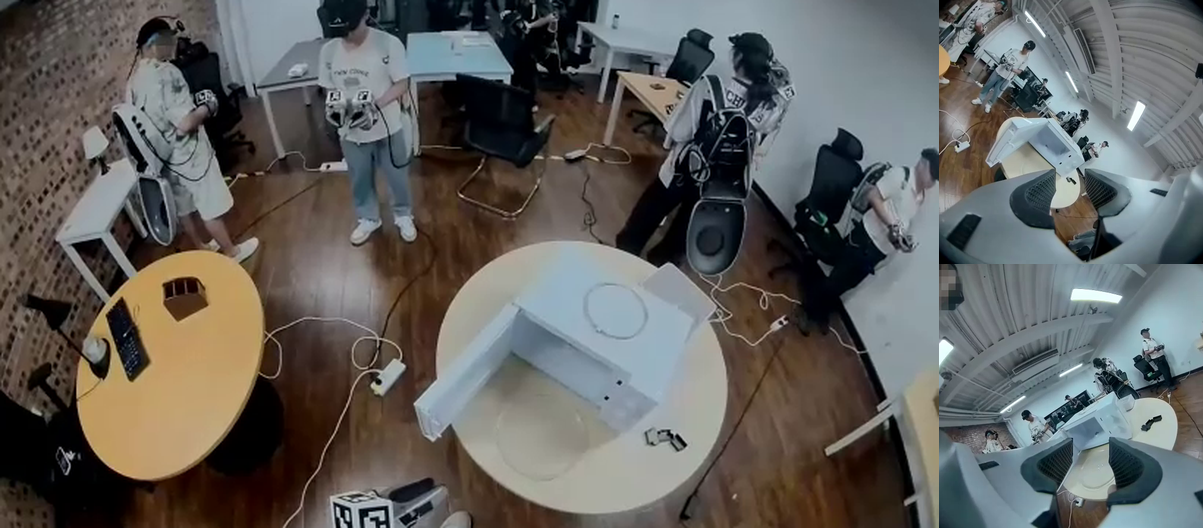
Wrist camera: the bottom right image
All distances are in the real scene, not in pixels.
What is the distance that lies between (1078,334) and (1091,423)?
3067mm

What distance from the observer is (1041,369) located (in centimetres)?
299.1

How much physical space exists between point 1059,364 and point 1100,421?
10.968 ft

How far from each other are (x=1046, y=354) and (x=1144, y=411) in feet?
8.918

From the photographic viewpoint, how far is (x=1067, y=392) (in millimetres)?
4542

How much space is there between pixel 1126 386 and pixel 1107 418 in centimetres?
142.2

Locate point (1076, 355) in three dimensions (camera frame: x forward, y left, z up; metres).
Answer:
(3.545, -0.177, 1.703)

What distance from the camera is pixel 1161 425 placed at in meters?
0.306

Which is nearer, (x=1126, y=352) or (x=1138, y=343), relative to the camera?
(x=1138, y=343)

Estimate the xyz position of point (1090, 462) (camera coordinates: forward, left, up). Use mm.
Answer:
(470, -102, -416)

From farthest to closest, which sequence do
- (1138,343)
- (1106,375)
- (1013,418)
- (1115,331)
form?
(1013,418) → (1115,331) → (1138,343) → (1106,375)

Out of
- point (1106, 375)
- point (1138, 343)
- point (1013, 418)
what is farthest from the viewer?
point (1013, 418)

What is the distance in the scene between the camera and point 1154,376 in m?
1.731

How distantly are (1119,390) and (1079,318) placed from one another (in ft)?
6.821

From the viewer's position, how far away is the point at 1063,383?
4.546 meters

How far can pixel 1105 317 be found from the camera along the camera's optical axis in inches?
81.81

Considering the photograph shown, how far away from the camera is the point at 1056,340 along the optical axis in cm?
256.7

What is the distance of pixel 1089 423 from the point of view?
85.0 centimetres

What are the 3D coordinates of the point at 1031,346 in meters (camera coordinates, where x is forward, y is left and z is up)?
(2.259, 1.133, 1.335)

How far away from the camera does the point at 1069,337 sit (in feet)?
8.798

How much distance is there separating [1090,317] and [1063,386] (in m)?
3.194

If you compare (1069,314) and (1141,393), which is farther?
(1141,393)

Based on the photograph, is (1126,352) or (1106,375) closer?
(1106,375)
